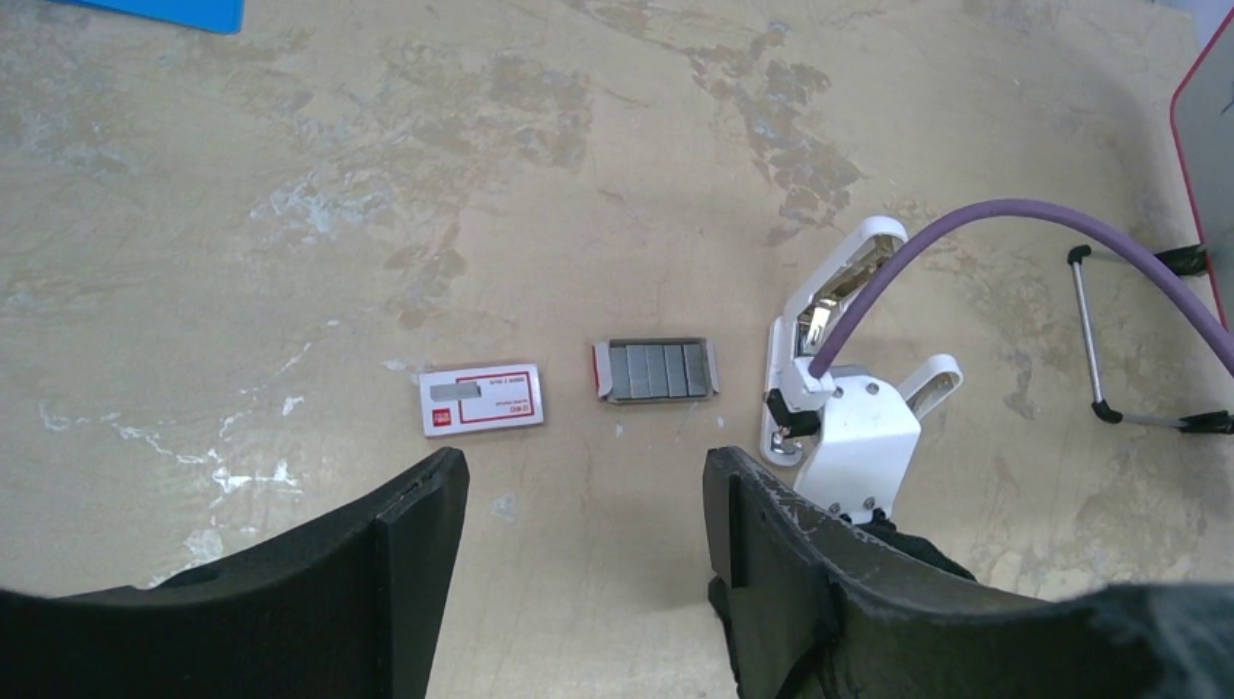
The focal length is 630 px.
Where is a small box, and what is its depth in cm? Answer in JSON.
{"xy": [478, 399], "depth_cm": 36.3}
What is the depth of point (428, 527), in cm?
11.7
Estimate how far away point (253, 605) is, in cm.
6.2
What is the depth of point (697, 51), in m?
0.487
